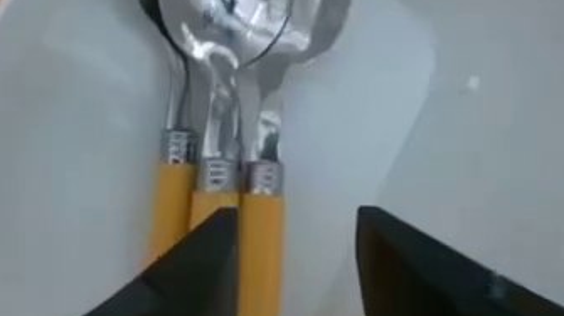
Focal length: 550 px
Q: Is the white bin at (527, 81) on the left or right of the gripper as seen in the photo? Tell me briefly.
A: Right, no doubt.
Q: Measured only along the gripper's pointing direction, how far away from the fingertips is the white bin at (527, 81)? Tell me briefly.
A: About 57 mm, forward only.
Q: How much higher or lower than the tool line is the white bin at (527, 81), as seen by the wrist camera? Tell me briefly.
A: Jog 14 mm up.
